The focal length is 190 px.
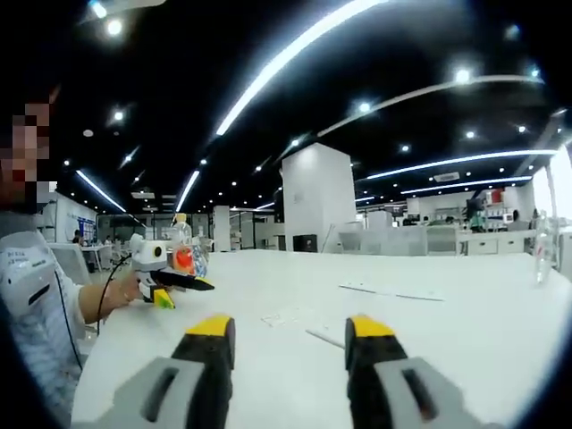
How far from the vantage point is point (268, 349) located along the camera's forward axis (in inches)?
8.73

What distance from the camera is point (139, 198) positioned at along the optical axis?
196.01 inches

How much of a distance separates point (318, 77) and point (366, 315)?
2.572 meters

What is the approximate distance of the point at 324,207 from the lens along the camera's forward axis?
9.945ft

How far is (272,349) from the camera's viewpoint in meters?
0.221

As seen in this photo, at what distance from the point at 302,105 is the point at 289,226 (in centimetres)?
221.0

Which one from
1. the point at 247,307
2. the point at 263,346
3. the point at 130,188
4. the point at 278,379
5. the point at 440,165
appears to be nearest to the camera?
the point at 278,379

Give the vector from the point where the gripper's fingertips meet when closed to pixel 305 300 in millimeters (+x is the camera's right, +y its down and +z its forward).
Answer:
(29, 111, 287)

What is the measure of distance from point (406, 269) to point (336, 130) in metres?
3.150

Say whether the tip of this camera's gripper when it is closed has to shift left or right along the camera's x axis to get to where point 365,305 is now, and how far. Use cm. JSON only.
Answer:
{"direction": "right", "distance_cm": 15.2}

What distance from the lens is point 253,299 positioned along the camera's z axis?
0.437 metres

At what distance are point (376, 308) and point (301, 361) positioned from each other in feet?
0.674

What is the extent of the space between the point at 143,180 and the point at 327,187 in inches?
196.30

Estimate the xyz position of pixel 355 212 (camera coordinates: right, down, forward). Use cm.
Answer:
(131.6, -33.1, 350.1)

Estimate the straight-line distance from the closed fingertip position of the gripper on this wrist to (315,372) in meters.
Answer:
0.114

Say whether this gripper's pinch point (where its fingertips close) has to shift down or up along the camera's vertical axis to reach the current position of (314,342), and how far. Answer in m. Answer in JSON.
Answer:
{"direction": "down", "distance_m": 0.107}

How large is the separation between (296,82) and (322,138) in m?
1.390

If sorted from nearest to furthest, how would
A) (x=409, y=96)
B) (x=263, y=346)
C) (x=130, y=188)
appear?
1. (x=263, y=346)
2. (x=409, y=96)
3. (x=130, y=188)

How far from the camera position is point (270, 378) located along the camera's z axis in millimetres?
158

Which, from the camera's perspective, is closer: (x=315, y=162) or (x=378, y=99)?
(x=378, y=99)

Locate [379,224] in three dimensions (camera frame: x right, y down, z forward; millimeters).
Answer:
(1220, -59, 2301)

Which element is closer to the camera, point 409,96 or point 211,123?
point 409,96

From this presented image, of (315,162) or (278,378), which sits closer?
(278,378)

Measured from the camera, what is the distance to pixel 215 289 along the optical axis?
0.529 metres

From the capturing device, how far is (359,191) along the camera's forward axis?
204.97 inches

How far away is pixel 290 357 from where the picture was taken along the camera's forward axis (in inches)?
7.85

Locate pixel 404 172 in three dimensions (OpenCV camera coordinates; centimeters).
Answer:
(326.4, -160.3, 436.7)
